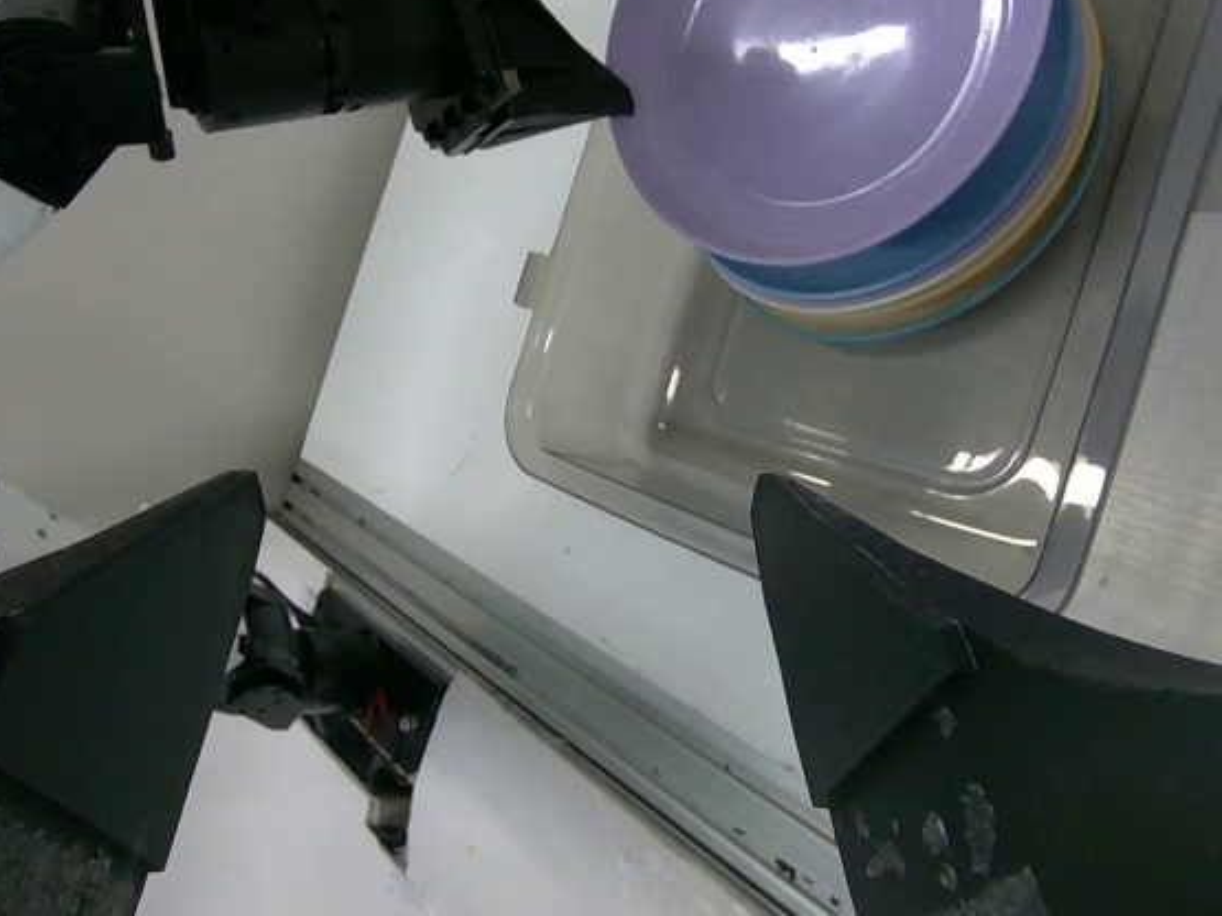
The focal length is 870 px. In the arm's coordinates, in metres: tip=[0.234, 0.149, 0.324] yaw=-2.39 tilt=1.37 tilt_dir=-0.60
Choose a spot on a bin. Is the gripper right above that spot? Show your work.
Bin: pixel (804, 432)
Spot straight below the gripper: (1095, 637)
Error right in the picture ≈ -0.113 m
Error up in the picture ≈ 0.115 m
Picture right, in the arm's axes = (cos(yaw), sin(yaw)) = (cos(-2.39), sin(-2.39)) = (-0.731, -0.683)
Picture up, in the arm's axes = (-sin(yaw), cos(yaw)) = (0.683, -0.731)
Move = error right × picture right + error up × picture up = -0.113 × (-0.731, -0.683) + 0.115 × (0.683, -0.731) = (0.161, -0.007) m
Goal = tip + move = (0.234, 0.149) + (0.161, -0.007) = (0.395, 0.142) m
Distance to move = √(0.161² + (-0.007)²) = 0.161 m
Lined up (within 0.02 m)? 0.161 ≥ 0.02, so no
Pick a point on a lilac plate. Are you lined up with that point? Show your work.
Lilac plate: pixel (826, 47)
Spot straight below the gripper: (1095, 637)
Error right in the picture ≈ -0.020 m
Error up in the picture ≈ 0.247 m
Picture right, in the arm's axes = (cos(yaw), sin(yaw)) = (cos(-2.39), sin(-2.39)) = (-0.731, -0.683)
Picture up, in the arm's axes = (-sin(yaw), cos(yaw)) = (0.683, -0.731)
Move = error right × picture right + error up × picture up = -0.020 × (-0.731, -0.683) + 0.247 × (0.683, -0.731) = (0.183, -0.167) m
Goal = tip + move = (0.234, 0.149) + (0.183, -0.167) = (0.417, -0.018) m
Distance to move = √(0.183² + (-0.167)²) = 0.248 m
Lined up (within 0.02 m)? 0.248 ≥ 0.02, so no
